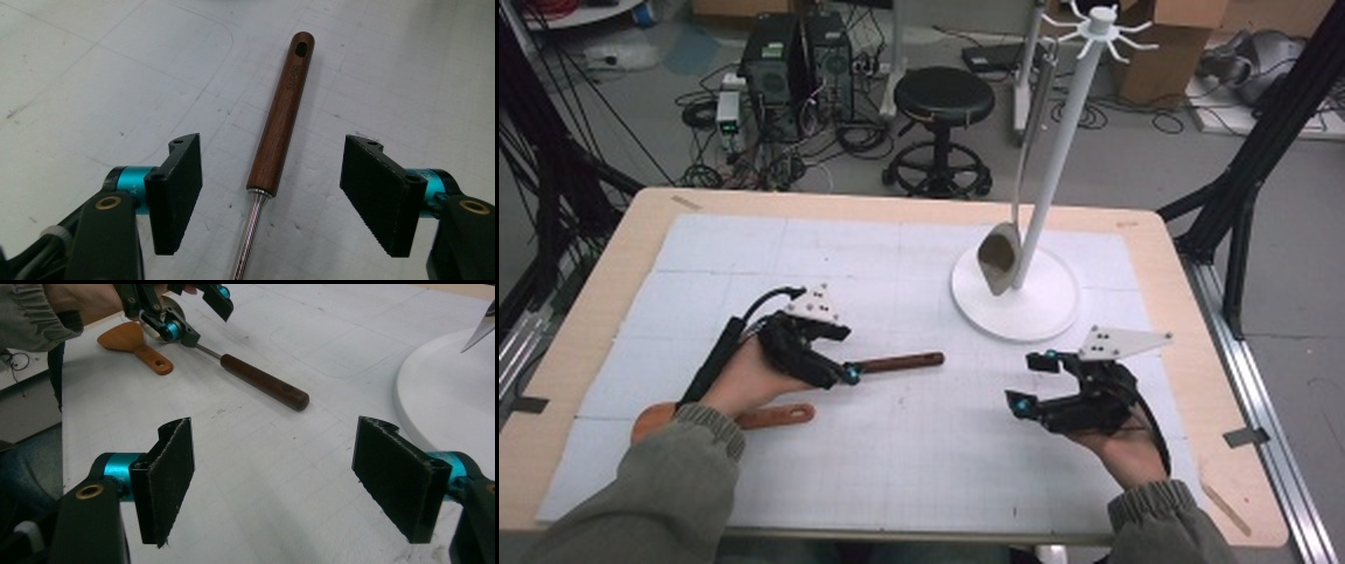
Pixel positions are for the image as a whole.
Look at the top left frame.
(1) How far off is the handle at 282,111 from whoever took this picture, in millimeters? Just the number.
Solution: 155
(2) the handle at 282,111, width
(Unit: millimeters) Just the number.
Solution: 17
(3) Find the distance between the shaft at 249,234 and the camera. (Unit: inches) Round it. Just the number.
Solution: 5
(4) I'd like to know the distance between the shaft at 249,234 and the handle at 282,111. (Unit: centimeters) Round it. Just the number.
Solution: 7
